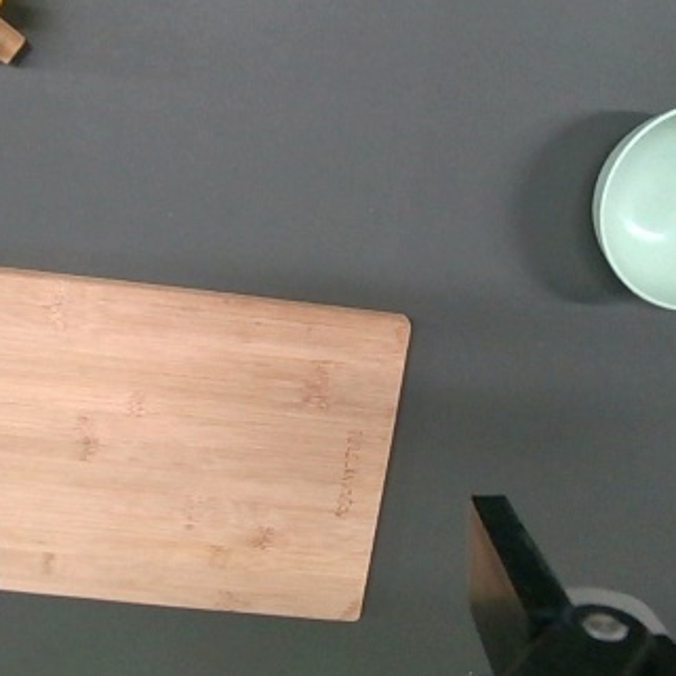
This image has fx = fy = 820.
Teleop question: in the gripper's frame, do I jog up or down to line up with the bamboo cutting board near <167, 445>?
down

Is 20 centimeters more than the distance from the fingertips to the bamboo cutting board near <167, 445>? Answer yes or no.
no

